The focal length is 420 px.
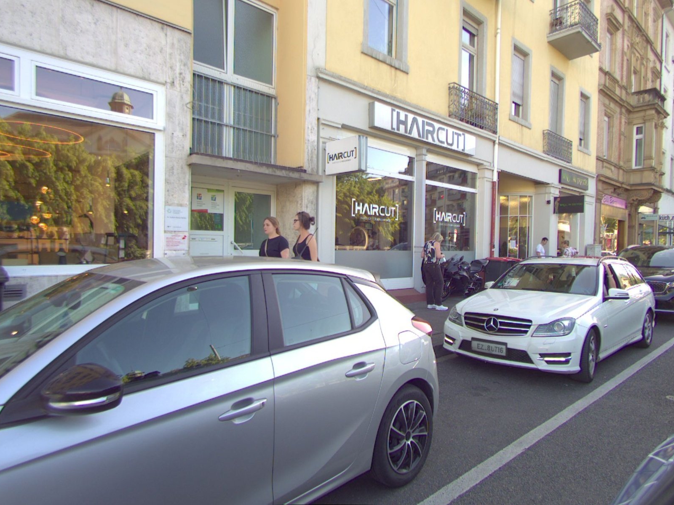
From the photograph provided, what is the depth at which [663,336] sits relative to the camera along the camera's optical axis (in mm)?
7442

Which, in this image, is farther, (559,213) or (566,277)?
(559,213)

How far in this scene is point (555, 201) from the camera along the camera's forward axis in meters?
15.5

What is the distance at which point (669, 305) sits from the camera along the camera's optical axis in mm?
9012

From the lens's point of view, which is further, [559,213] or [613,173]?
[613,173]

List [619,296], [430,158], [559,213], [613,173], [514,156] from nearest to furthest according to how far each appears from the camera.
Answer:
[619,296], [430,158], [514,156], [559,213], [613,173]

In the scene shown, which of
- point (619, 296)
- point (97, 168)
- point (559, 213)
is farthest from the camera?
point (559, 213)

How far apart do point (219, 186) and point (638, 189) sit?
72.8 feet

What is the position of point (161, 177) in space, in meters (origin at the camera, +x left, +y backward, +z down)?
(2.54, -5.97, -1.04)

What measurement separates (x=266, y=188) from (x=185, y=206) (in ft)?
5.56

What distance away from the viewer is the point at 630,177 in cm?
2157

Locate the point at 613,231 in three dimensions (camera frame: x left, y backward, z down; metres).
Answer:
(-12.90, -19.89, -0.96)

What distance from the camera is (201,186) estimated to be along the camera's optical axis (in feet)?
23.6

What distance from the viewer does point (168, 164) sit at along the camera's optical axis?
599 cm

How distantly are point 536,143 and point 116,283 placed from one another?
49.1 feet

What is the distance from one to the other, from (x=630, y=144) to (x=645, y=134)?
2.60 feet

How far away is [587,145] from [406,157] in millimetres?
11383

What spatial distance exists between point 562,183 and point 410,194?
852cm

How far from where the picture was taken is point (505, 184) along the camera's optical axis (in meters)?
15.7

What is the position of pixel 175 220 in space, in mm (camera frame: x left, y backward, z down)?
(2381, -6097, -453)

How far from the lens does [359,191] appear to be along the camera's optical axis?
15963 mm

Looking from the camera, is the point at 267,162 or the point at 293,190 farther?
the point at 293,190

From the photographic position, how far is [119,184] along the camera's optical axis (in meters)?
7.87
